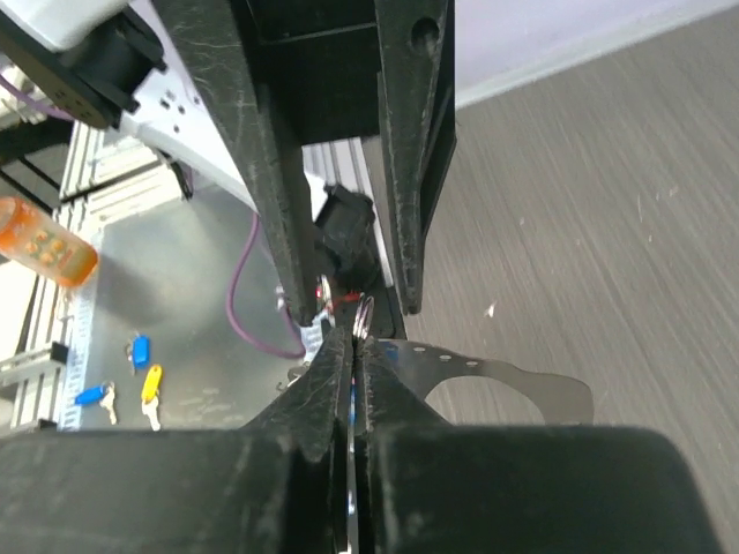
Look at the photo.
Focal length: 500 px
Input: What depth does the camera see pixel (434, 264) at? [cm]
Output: about 61.2 cm
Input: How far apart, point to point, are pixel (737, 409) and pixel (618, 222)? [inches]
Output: about 8.7 in
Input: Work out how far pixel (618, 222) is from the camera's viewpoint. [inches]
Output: about 22.2 in
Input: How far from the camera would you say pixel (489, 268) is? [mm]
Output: about 587 mm
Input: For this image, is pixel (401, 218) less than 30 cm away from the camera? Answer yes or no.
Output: yes
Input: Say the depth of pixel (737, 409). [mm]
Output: about 446 mm
